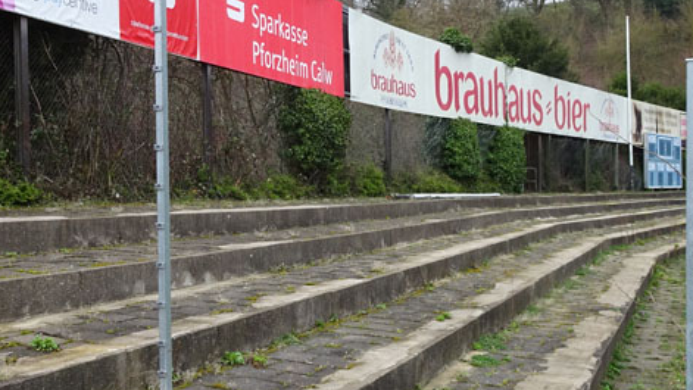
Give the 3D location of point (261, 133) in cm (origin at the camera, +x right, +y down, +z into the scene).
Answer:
(-120, -86, 1065)

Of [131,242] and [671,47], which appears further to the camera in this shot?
[671,47]

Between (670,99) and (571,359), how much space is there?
114 feet

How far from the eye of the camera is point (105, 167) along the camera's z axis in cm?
766

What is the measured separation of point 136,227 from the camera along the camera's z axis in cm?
576

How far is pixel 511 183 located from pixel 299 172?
8.47 m

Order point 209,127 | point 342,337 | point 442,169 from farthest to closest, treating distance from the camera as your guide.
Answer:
point 442,169 > point 209,127 > point 342,337

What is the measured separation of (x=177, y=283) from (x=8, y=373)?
218 cm

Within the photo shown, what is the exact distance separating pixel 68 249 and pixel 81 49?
3.13 metres

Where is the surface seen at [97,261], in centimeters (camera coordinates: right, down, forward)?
(-152, 40, 457)

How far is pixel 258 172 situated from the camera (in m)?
10.5

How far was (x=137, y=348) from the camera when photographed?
3.12 metres

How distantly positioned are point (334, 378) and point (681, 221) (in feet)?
60.3

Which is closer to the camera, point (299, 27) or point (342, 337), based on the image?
point (342, 337)

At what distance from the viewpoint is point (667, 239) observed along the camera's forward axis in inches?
677

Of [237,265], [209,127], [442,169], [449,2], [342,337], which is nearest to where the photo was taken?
[342,337]

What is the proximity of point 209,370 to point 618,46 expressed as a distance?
138ft

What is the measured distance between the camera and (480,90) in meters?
16.6

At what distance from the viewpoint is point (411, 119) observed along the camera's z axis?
15.0m

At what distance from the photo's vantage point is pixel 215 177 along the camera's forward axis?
942cm

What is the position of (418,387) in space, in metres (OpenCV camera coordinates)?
(0.39, 1.05, 4.19)

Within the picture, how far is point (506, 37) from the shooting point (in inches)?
1132

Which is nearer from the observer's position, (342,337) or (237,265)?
(342,337)
